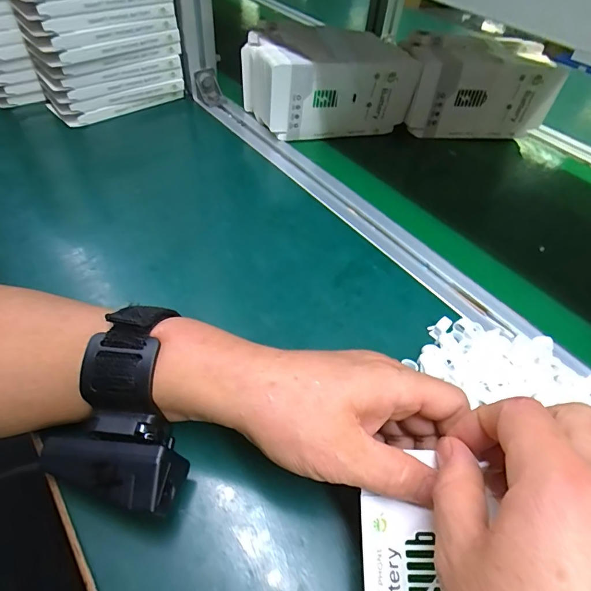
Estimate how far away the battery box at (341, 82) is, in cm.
48.8
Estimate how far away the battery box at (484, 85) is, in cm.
50.1
